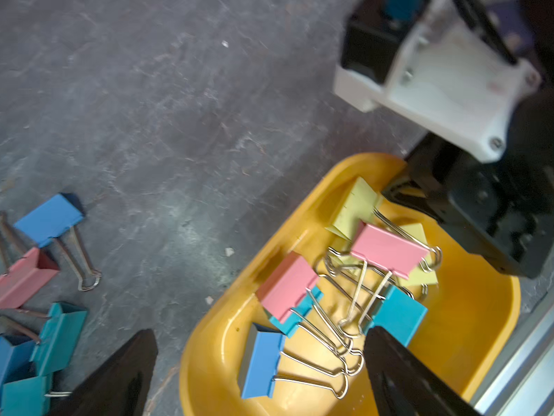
Seen from the camera, which is farther off, pixel (190, 350) or pixel (31, 173)?
pixel (31, 173)
Determine whether pixel (404, 381) is located at a distance greater than 10 centimetres from the camera.
No.
the depth at pixel (225, 194), in centimeters? Just the number.
25.3
